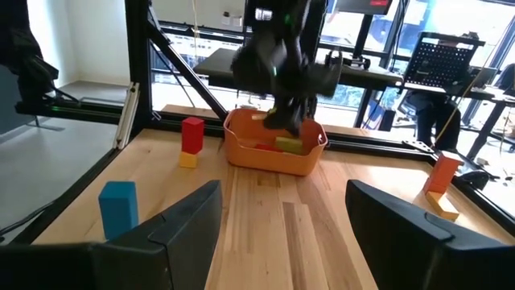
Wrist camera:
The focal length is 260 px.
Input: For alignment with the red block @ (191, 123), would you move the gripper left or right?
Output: Left
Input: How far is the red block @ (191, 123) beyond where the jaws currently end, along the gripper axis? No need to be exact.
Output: 36cm
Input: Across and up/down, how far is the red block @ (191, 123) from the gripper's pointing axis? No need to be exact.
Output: 14cm left and 7cm down
